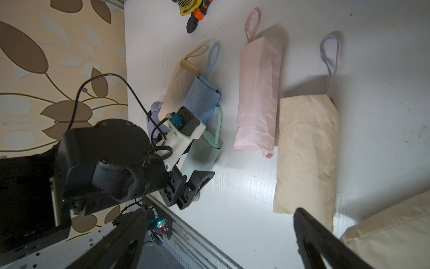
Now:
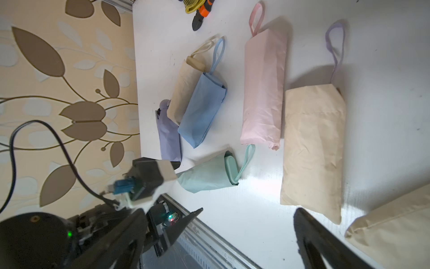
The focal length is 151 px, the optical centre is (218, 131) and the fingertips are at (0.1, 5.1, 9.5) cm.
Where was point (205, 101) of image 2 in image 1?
[198, 105]
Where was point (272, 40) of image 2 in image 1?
[268, 48]
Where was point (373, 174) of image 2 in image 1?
[364, 184]
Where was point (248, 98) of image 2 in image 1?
[243, 104]
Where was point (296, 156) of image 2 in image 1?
[290, 165]
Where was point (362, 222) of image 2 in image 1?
[353, 232]
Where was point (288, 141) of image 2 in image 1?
[282, 149]
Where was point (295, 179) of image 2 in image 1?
[289, 188]
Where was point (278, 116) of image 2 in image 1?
[272, 123]
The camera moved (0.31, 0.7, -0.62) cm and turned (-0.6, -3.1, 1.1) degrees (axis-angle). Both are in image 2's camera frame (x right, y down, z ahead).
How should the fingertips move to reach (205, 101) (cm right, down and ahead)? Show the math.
In image 1: (198, 105)
Lens distortion: small
Corrected for the turn = (198, 105) rotated by (0.6, 3.1, -1.1) degrees = (206, 104)
Parallax in y = 104 - 101 = 3 px, too small to triangulate
Estimated depth ~ 33.0 cm
Right of the camera ~ -2.9 cm
Down from the camera ~ -6.2 cm
From the fingertips = (right, down, depth) - fingertips = (-2.9, -6.2, 33.0) - (0.1, 5.1, 9.5) = (-3.0, -11.3, 23.5) cm
Between the fingers? no
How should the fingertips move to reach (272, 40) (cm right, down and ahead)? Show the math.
In image 1: (268, 48)
Lens distortion: small
Corrected for the turn = (268, 48) rotated by (0.6, 3.1, -1.1) degrees = (276, 43)
Parallax in x = 276 - 272 = 4 px, too small to triangulate
Estimated depth ~ 22.0 cm
Right of the camera ~ 7.9 cm
Down from the camera ~ -12.4 cm
From the fingertips = (right, down, depth) - fingertips = (7.9, -12.4, 22.0) - (0.1, 5.1, 9.5) = (7.8, -17.5, 12.5) cm
Between the fingers? no
